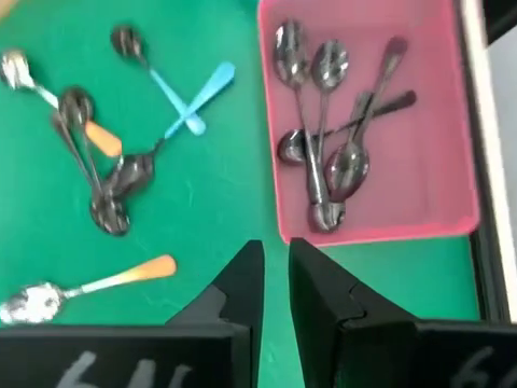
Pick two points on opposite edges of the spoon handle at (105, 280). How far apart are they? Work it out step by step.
Physical size ≈ 14.0 cm
Edge pixels: (64, 291), (175, 263)
Apparent size = √((175 − 64)² + (291 − 263)²) = 114 px
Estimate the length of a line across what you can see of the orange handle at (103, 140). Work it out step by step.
Physical size ≈ 5.3 cm
Edge pixels: (85, 127), (121, 153)
Apparent size = √((121 − 85)² + (153 − 127)²) = 44 px
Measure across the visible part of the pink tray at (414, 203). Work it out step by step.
Physical size ≈ 19.9 cm
Edge pixels: (268, 126), (467, 106)
Apparent size = √((467 − 268)² + (126 − 106)²) = 200 px
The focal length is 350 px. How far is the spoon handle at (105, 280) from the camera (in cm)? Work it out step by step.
Depth = focal length × physical size ÷ apparent size = 350 × 14.0 ÷ 114 = 43.0 cm
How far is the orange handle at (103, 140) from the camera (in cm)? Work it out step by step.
Depth = focal length × physical size ÷ apparent size = 350 × 5.3 ÷ 44 = 42.2 cm
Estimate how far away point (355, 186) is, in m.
0.385
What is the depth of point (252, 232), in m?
0.405
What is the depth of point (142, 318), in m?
0.407
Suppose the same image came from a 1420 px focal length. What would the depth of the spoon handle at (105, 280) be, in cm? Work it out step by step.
Depth = focal length × physical size ÷ apparent size = 1420 × 14.0 ÷ 114 = 174.4 cm
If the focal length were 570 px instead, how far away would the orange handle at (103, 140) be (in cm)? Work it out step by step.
Depth = focal length × physical size ÷ apparent size = 570 × 5.3 ÷ 44 = 68.7 cm
